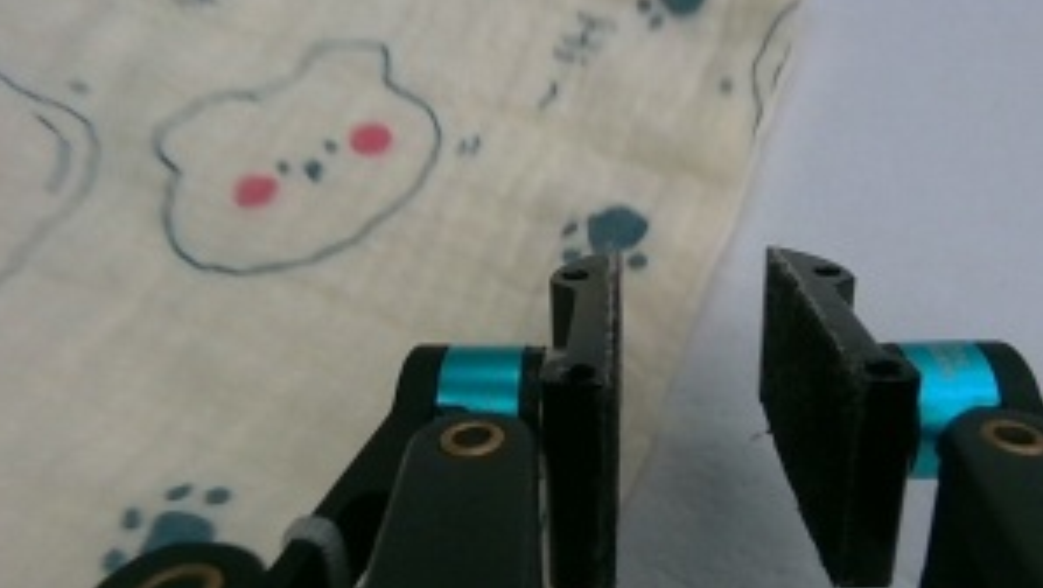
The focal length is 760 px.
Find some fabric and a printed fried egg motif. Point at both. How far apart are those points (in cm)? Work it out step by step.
Fabric: pixel (278, 103), depth ≈ 15.3 cm
Printed fried egg motif: pixel (299, 159), depth ≈ 14.6 cm
Gap across the image ≈ 1.5 cm
Depth gap = 15.3 - 14.6 = 0.7 cm
Distance = √(gap across the image² + depth gap²) = √(1.5² + 0.7²) = 1.7 cm
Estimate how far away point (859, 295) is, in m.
0.130
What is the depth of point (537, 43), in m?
0.161
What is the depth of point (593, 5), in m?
0.167
